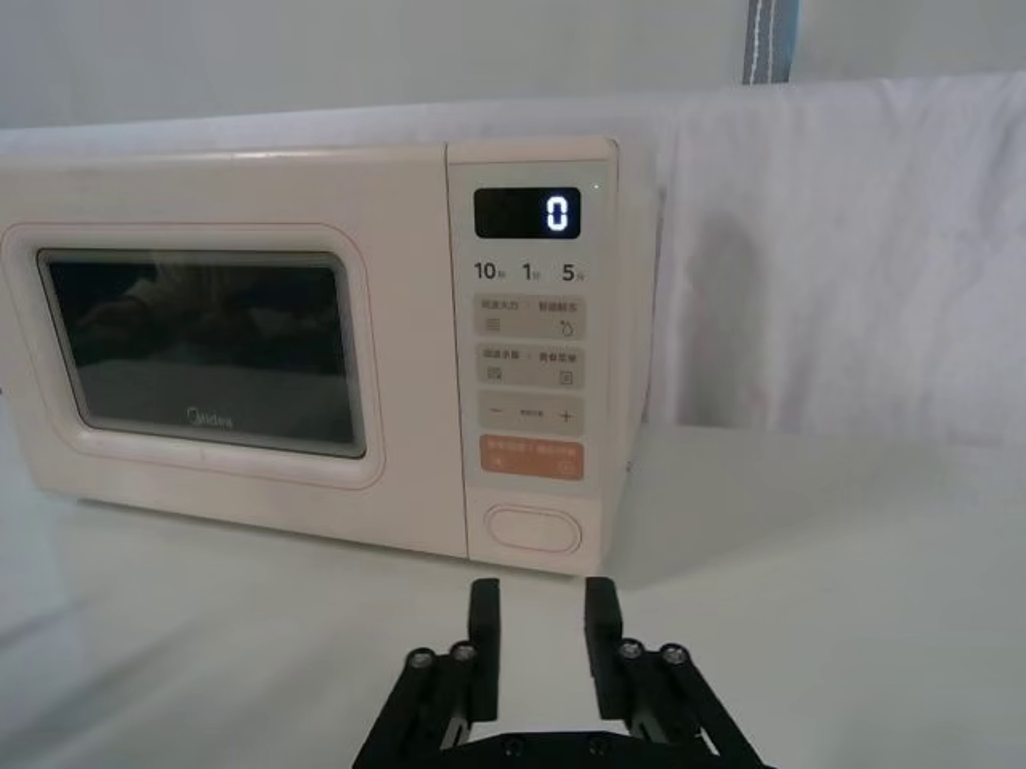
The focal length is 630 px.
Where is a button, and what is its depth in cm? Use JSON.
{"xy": [521, 527], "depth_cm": 36.7}
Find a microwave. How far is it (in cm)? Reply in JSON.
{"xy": [379, 345], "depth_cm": 35.3}
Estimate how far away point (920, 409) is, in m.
0.611
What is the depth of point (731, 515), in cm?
45.3
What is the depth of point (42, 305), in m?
0.409
